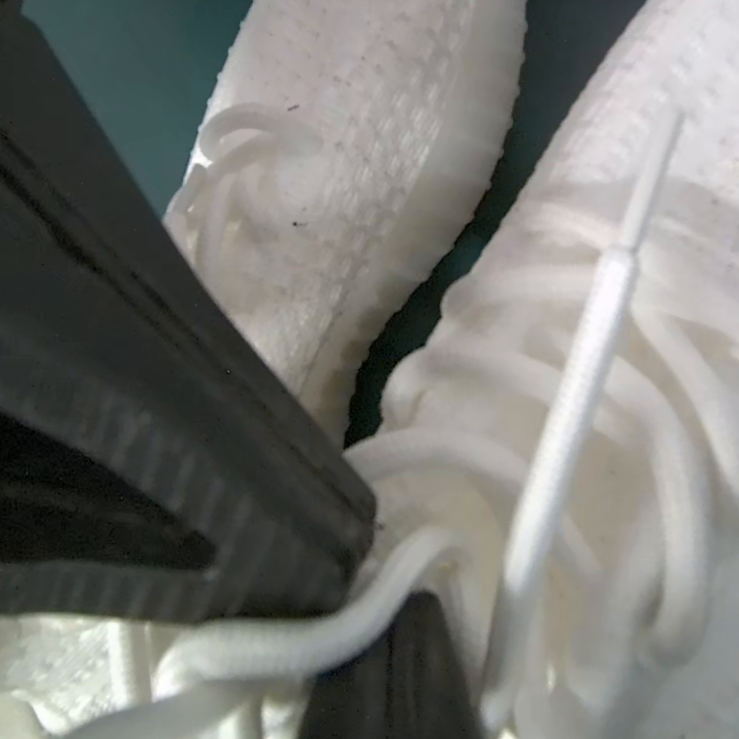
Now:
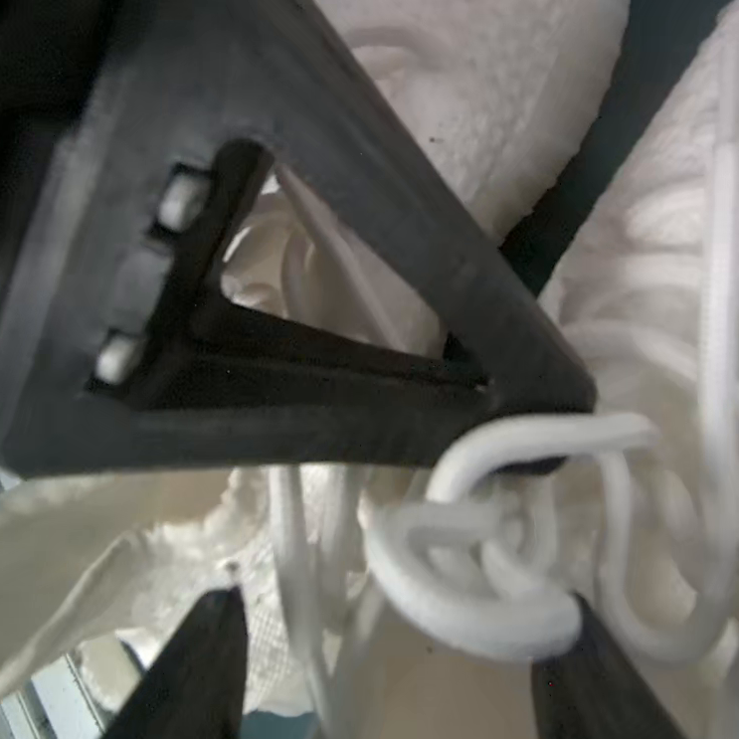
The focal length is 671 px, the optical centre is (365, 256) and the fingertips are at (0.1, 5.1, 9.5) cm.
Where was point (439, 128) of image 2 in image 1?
[302, 212]
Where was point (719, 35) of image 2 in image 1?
[569, 118]
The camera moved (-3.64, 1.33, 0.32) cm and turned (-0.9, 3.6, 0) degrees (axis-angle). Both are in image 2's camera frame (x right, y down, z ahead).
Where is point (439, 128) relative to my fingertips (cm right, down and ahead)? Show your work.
Match in image 1: (302, 212)
Lens distortion: small
Without the rotation = (302, 212) rotated by (0.9, -3.6, 0) degrees = (259, 201)
Shift in x = 259 - 439 = -180 px
Pixels from centre = 259 - 365 = -106 px
Depth = (focal length × move right - pixels from centre × move ahead) / shift = (671 × (-3.64) - (-106) × 0.32) / (-180) = (-2442.44 - (-33.92)) / (-180) = -2408.52 / (-180) = 13.4 cm
Right of the camera ≈ 1.5 cm
Down from the camera ≈ -2.4 cm
From the fingertips = (right, down, depth) - fingertips = (1.5, -2.4, 13.4) - (0.1, 5.1, 9.5) = (1.4, -7.5, 3.9) cm
Between the fingers? no
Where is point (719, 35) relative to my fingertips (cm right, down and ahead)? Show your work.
Match in image 1: (569, 118)
Lens distortion: small
Without the rotation = (569, 118) rotated by (0.9, -3.6, 0) degrees = (524, 109)
Shift in x = 524 - 719 = -195 px
Pixels from centre = 524 - 365 = 159 px
Depth = (focal length × move right - pixels from centre × move ahead) / shift = (671 × (-3.64) - 159 × 0.32) / (-195) = (-2442.44 - 50.88) / (-195) = -2493.32 / (-195) = 12.8 cm
Right of the camera ≈ 6.7 cm
Down from the camera ≈ -3.9 cm
From the fingertips = (right, down, depth) - fingertips = (6.7, -3.9, 12.8) - (0.1, 5.1, 9.5) = (6.6, -9.0, 3.3) cm
Between the fingers? no
